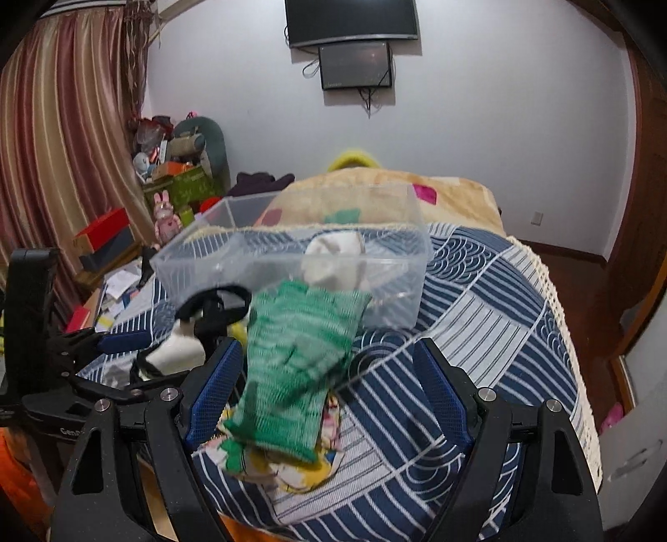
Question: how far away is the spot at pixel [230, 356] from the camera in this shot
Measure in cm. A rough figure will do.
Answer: 10 cm from the camera.

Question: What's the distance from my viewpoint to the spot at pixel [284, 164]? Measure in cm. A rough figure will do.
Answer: 157 cm, roughly.

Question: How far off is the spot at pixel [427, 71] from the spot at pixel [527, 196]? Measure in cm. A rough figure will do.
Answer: Close to 99 cm.

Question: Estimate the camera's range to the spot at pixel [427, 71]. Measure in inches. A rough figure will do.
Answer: It's 39 in away.

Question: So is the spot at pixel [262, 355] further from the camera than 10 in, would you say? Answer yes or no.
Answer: no

